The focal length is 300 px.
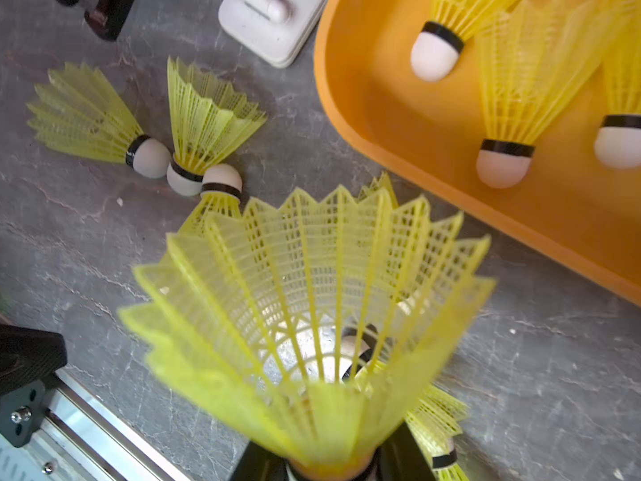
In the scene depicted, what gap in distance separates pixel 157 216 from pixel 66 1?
0.499ft

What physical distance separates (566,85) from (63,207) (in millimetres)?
370

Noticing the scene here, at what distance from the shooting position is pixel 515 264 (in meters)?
0.182

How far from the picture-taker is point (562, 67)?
13.2cm

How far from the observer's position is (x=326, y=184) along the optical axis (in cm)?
21.2

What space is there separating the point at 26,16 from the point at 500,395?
0.481 metres

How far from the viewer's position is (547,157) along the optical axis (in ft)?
0.569

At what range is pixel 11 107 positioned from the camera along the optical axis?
0.287 metres

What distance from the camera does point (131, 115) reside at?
233 mm

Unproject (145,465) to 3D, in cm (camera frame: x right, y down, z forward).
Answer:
(-14.7, 17.7, 25.6)

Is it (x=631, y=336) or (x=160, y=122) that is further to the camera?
(x=160, y=122)

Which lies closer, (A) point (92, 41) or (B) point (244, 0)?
(B) point (244, 0)

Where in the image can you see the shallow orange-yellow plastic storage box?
(371, 120)

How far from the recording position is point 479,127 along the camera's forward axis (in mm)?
182

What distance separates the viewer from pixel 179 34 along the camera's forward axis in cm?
24.1

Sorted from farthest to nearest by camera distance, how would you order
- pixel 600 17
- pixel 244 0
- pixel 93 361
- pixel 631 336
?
pixel 93 361
pixel 244 0
pixel 631 336
pixel 600 17

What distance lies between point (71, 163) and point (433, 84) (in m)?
0.302

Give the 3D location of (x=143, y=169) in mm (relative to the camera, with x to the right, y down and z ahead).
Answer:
(-129, -49, 225)
